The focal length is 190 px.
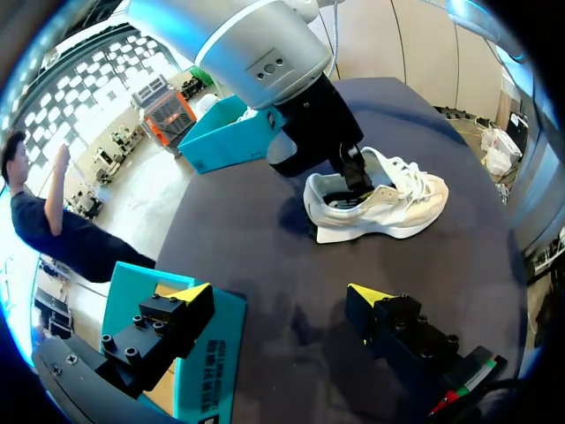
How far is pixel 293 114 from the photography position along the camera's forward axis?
15.1cm

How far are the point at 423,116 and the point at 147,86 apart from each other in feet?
11.30

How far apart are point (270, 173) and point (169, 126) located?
9.841 ft

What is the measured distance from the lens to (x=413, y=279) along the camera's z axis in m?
0.24

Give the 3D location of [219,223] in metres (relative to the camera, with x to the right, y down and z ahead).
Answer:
(-0.155, 0.017, 0.458)

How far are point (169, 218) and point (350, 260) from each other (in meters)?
2.21

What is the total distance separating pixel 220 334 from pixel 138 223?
2.95 m

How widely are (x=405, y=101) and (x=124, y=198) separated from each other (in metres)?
4.99

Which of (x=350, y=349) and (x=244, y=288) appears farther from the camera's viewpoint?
(x=244, y=288)

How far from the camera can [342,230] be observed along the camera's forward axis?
0.988 ft

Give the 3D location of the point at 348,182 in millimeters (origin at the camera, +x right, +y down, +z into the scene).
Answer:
(69, -35, 179)

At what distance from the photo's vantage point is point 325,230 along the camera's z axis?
315 mm

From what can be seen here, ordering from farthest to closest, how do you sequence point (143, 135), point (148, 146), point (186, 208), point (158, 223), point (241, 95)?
point (143, 135) → point (148, 146) → point (158, 223) → point (186, 208) → point (241, 95)

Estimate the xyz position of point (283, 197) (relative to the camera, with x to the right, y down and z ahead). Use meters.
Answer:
(0.008, -0.044, 0.434)

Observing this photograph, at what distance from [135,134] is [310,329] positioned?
27.828 ft

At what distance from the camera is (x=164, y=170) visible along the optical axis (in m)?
2.94

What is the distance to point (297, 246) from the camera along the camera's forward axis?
0.35 m

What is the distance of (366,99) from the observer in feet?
1.95

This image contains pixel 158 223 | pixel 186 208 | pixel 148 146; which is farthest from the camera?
pixel 148 146

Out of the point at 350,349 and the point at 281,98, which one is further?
the point at 350,349

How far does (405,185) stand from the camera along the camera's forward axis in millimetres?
235

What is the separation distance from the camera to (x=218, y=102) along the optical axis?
0.72 m

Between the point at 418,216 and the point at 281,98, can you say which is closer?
the point at 281,98
